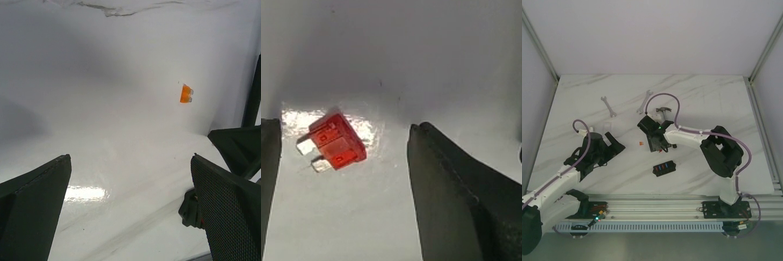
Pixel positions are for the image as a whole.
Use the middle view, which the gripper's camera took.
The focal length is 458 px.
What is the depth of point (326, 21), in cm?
13.8
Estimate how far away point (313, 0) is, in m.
0.14
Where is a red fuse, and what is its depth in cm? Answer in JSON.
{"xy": [331, 140], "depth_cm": 15.4}
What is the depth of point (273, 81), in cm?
14.5
